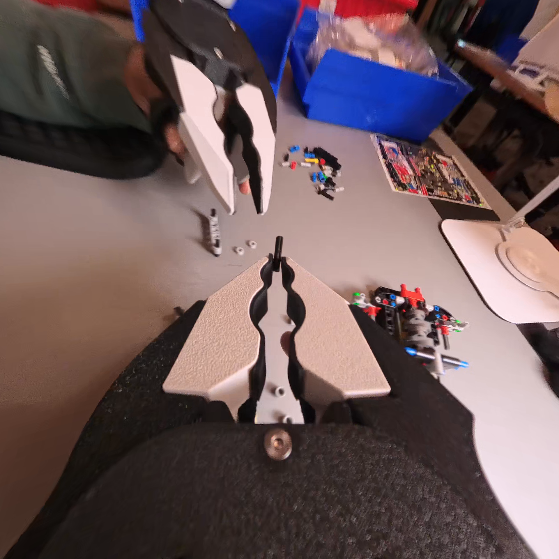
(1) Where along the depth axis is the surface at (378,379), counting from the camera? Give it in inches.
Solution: Approximately 2.6 inches.
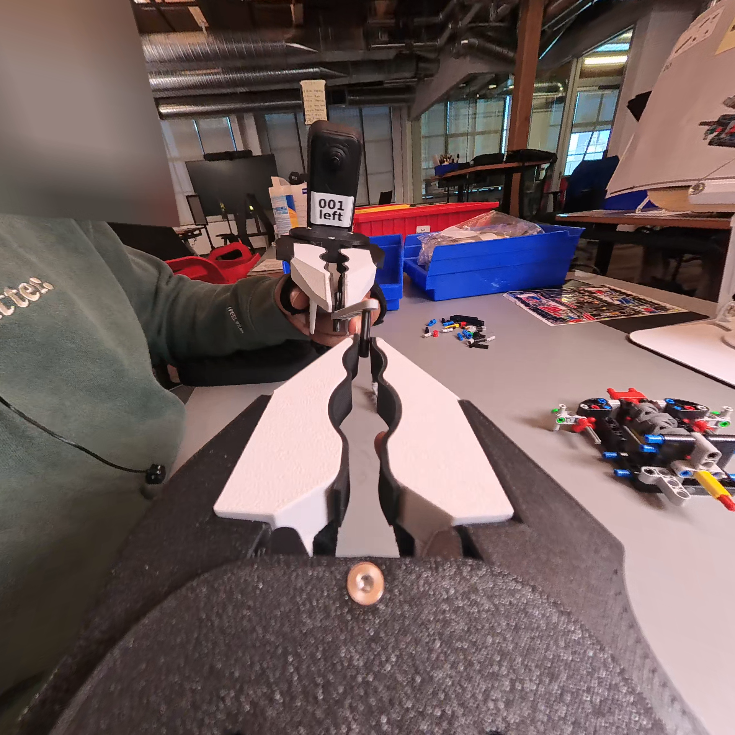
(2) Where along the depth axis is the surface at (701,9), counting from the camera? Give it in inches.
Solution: Approximately 133.9 inches.
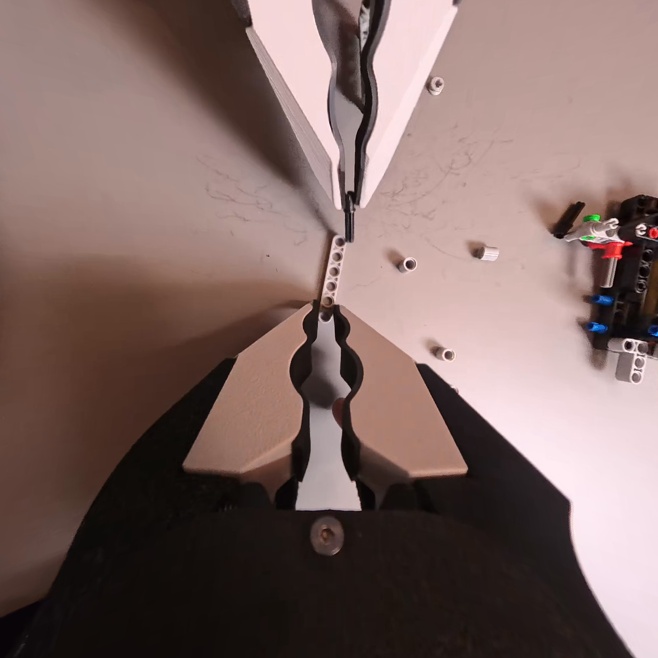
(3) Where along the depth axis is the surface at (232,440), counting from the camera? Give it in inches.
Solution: Approximately 2.7 inches.
